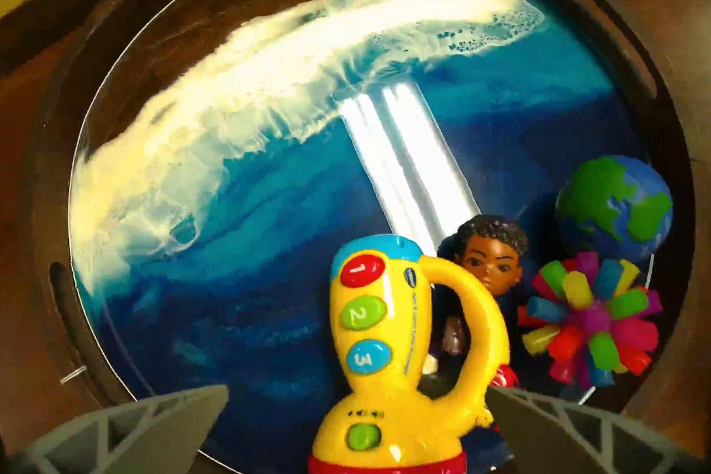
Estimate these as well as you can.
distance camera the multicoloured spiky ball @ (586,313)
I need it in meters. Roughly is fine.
Around 0.19m
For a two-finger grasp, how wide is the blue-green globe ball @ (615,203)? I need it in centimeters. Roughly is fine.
Around 6cm
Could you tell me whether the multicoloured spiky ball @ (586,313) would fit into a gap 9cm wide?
Yes
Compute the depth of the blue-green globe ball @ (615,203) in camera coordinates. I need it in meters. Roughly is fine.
Around 0.19m
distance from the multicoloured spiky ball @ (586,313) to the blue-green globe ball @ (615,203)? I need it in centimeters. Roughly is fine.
Around 6cm
